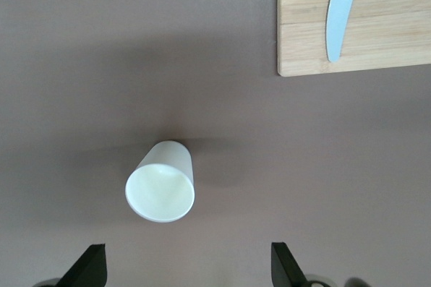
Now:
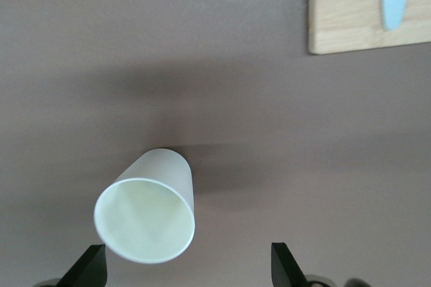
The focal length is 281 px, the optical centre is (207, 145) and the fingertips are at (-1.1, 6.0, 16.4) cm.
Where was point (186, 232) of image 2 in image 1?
[188, 200]
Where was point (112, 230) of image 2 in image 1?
[136, 201]
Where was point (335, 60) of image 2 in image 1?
[295, 80]
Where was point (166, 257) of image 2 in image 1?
[173, 218]
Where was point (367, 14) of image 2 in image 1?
[316, 50]
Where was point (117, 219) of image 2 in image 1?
[139, 193]
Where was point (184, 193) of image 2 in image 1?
[187, 174]
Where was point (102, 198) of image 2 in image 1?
[131, 179]
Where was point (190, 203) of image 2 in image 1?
[191, 180]
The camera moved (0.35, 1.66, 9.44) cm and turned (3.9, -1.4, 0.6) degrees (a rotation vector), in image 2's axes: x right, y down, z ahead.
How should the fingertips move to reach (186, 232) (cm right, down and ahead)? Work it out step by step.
In image 1: (188, 200)
Lens distortion: small, but the parallax is too slight for a reliable depth
Estimated depth ≈ 22.1 cm
Right of the camera = (x - centre x) × depth / focal length = (186 - 207) × 22.1 / 281 = -1.7 cm
Down from the camera = (y - centre y) × depth / focal length = (232 - 145) × 22.1 / 281 = 6.8 cm
Offset = (right, down, depth) - fingertips = (-1.7, 6.8, 22.1) - (-1.1, 6.0, 16.4) = (-0.6, 0.8, 5.7) cm
Between the fingers? no
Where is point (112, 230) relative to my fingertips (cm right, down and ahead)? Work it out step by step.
In image 1: (136, 201)
Lens distortion: small
Corrected for the turn = (136, 201) rotated by (-3.9, 1.4, -0.6) degrees = (143, 222)
Disparity in x = 143 - 112 = 31 px
Pixels from centre = 143 - 207 = -64 px
Depth = (focal length × move right - pixels from centre × move ahead) / disparity = (281 × 0.35 - (-64) × 9.44) / 31 = (98.35 - (-604.16)) / 31 = 702.51 / 31 = 22.7 cm
Right of the camera = (x - centre x) × depth / focal length = (112 - 207) × 22.7 / 281 = -7.7 cm
Down from the camera = (y - centre y) × depth / focal length = (230 - 145) × 22.7 / 281 = 6.9 cm
Offset = (right, down, depth) - fingertips = (-7.7, 6.9, 22.7) - (-1.1, 6.0, 16.4) = (-6.6, 0.9, 6.3) cm
Between the fingers? no
